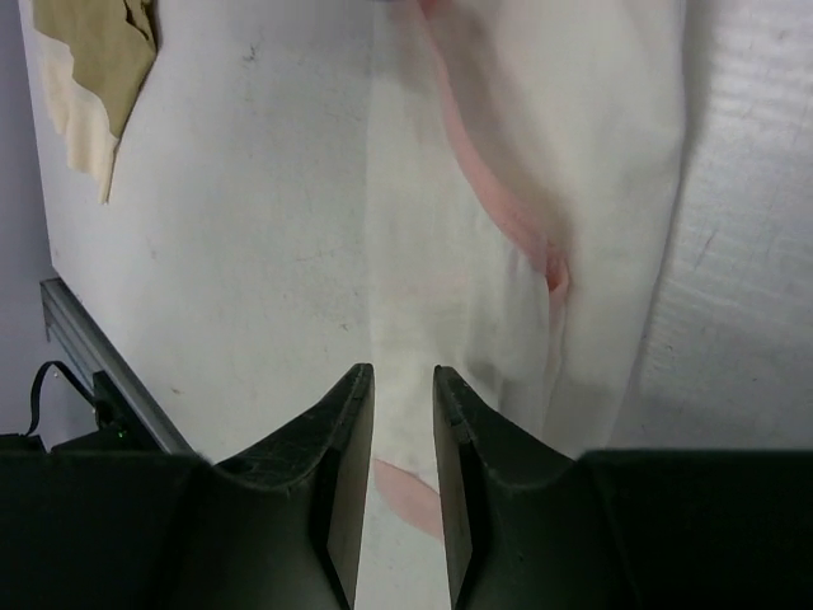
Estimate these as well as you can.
Relative to my fingers, the tan cloth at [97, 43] is on my left.
Measured from the camera, the tan cloth is 34 cm away.
